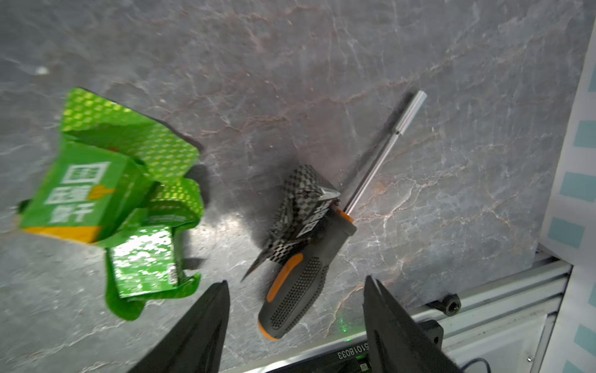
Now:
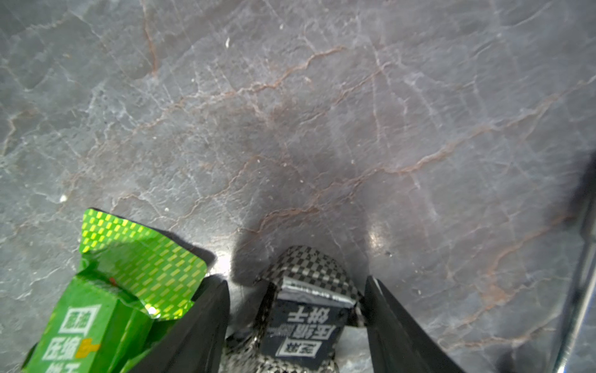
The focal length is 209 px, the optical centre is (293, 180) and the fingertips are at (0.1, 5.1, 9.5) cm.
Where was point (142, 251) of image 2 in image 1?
[139, 132]
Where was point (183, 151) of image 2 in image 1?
[185, 52]
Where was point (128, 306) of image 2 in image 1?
[137, 166]
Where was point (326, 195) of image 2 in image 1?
[292, 109]
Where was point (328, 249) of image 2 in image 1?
[290, 150]
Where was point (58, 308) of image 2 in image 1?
[57, 166]
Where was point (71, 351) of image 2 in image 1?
[81, 195]
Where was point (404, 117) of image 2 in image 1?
[344, 66]
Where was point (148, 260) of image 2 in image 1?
[147, 138]
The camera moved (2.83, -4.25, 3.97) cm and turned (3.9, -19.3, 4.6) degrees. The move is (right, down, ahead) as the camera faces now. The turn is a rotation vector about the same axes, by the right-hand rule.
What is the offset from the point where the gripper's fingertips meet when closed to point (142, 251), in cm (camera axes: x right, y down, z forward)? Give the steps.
In image 1: (139, 132)
Lens distortion: small, but non-square pixels can throw off triangulation
Depth by eye ≈ 9.9 cm
Right of the camera ≈ -7.2 cm
Down from the camera ≈ 3.2 cm
From the fingertips = (right, down, depth) - fingertips = (-7.2, 3.2, 9.9) - (0.1, 5.1, 9.5) = (-7.3, -1.9, 0.4) cm
Between the fingers? no
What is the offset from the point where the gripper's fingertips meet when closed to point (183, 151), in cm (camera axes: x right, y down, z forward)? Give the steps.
In image 1: (185, 52)
Lens distortion: small
Corrected for the turn = (185, 52) rotated by (-3.9, 19.3, -4.6) degrees = (258, 88)
Parallax in x = 258 - 183 = 75 px
Pixels from centre = 258 - 293 = -35 px
Depth = (focal length × move right - pixels from centre × move ahead) / parallax = (209 × 2.83 - (-35) × 3.97) / 75 = (591.47 - (-138.95)) / 75 = 730.42 / 75 = 9.7 cm
Right of the camera = (x - centre x) × depth / focal length = (183 - 293) × 9.7 / 209 = -5.1 cm
Down from the camera = (y - centre y) × depth / focal length = (151 - 180) × 9.7 / 209 = -1.3 cm
From the fingertips = (right, down, depth) - fingertips = (-5.1, -1.3, 9.7) - (0.1, 5.1, 9.5) = (-5.2, -6.4, 0.2) cm
Between the fingers? no
